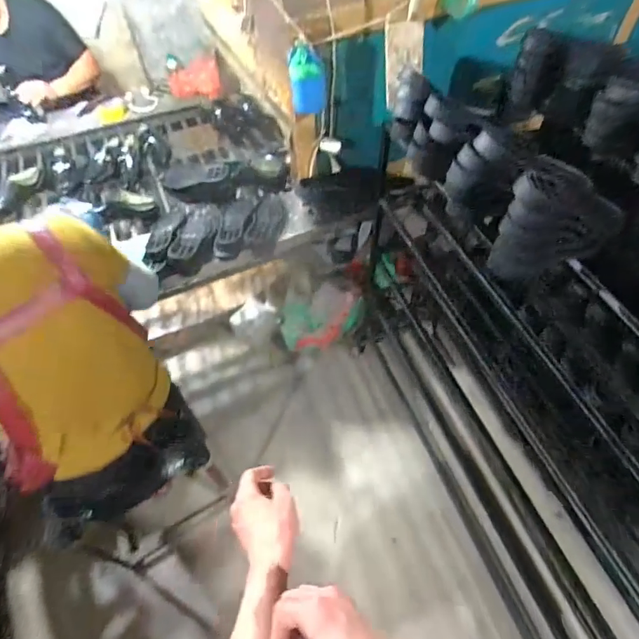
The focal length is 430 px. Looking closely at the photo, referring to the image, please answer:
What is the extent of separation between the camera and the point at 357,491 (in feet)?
5.778

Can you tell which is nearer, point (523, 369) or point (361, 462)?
point (523, 369)

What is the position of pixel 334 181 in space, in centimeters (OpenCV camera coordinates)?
(5.2, -48.3, 150.3)

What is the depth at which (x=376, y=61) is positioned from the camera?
1267 mm

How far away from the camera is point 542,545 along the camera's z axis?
1.507 meters

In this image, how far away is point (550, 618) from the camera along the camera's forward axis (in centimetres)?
140.8

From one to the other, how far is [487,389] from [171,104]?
2006mm

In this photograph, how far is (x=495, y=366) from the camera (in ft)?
5.650

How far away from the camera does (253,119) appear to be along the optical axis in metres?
2.014

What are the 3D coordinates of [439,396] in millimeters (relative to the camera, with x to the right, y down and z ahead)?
(513, 329, 1832)

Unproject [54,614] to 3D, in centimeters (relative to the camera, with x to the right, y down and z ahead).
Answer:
(-90.7, 101.0, 147.1)

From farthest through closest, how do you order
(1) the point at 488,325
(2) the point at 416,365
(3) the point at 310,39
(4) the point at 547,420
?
(2) the point at 416,365 → (1) the point at 488,325 → (4) the point at 547,420 → (3) the point at 310,39

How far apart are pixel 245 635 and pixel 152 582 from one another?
134.0cm

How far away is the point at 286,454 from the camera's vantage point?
72.85 inches

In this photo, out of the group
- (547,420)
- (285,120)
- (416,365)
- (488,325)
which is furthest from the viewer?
(416,365)

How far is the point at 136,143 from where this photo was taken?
73.77 inches

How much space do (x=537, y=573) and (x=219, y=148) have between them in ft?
7.030

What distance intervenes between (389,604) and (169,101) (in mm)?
2396

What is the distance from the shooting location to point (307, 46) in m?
1.117

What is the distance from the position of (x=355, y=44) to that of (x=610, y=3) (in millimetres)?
1104

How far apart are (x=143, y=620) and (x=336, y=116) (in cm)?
180.6

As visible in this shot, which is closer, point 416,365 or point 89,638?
point 89,638

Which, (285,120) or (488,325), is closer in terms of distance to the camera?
(285,120)
